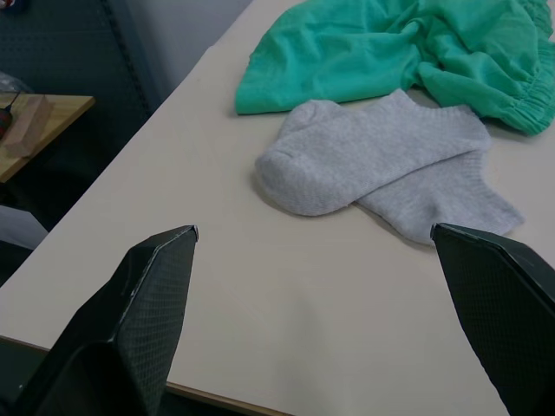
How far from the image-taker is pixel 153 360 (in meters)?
0.067

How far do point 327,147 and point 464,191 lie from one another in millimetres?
94

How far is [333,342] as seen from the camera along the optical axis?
162mm

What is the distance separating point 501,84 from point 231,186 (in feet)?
0.740

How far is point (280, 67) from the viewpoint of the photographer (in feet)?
1.076

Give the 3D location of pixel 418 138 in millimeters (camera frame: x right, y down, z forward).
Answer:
(105, -52, 254)

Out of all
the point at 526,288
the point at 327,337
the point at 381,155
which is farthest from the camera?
the point at 381,155

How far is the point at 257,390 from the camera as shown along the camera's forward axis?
151 mm

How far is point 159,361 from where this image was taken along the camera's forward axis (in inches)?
2.73

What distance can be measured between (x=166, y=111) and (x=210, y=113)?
1.96 inches

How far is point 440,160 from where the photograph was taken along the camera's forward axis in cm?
23.7

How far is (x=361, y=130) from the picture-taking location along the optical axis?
26.0 centimetres

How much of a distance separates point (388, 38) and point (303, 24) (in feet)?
0.272

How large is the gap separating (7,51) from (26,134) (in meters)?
0.375

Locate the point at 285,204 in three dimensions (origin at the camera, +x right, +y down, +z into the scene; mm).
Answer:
(5, -2, 222)

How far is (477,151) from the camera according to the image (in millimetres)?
244

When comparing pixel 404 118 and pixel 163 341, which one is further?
pixel 404 118

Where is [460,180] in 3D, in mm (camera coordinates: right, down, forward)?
(119, -17, 221)

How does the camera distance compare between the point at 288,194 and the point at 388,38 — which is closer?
the point at 288,194

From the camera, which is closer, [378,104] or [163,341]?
[163,341]

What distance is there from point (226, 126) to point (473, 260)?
0.263 m

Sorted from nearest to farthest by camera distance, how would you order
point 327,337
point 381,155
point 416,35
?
point 327,337 < point 381,155 < point 416,35

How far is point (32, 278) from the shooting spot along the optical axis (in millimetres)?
215
